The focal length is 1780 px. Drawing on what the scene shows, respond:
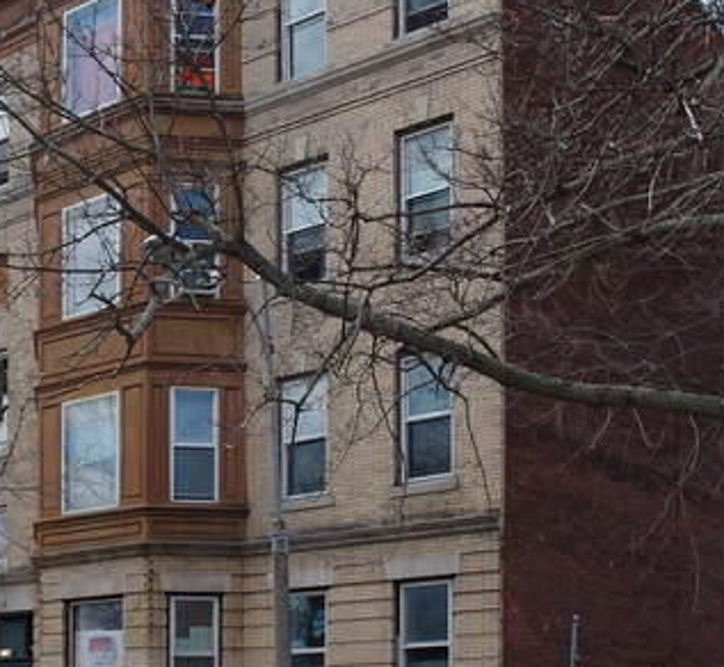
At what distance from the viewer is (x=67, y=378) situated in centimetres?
2577

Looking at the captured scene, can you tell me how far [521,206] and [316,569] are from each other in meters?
11.0

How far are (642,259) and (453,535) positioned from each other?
187 inches

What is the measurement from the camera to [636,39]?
1342cm

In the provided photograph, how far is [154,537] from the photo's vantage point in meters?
24.5

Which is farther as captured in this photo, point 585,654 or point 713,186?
point 585,654

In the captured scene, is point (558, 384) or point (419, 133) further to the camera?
point (419, 133)

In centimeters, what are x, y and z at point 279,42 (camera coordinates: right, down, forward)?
(-116, -413, 2516)

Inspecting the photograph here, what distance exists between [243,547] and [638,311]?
630 cm

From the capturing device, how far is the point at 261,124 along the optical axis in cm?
2506

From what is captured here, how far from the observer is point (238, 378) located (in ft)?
82.0

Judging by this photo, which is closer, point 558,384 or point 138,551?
point 558,384

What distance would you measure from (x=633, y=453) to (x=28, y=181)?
10250 mm

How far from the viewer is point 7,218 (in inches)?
1123

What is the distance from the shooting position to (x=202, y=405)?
2508 centimetres

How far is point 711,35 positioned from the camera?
19364mm

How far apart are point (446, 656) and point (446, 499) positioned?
1.95m

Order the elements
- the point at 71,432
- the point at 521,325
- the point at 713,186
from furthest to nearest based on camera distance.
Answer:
the point at 71,432 > the point at 521,325 > the point at 713,186

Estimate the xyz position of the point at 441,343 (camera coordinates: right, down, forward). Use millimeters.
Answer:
(633, 80, 14294)

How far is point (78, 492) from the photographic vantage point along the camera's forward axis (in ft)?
84.9

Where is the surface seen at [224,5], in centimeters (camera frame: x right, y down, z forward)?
(-192, -460, 2483)

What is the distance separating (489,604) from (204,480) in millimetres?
5049

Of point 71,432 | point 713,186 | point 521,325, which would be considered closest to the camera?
point 713,186
